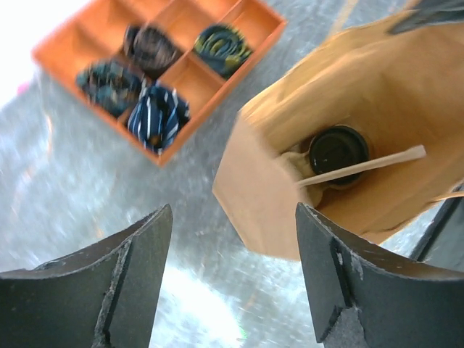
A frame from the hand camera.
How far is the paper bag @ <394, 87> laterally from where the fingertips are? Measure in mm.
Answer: 206 millimetres to the right
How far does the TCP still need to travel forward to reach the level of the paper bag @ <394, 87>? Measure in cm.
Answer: 23.7 centimetres
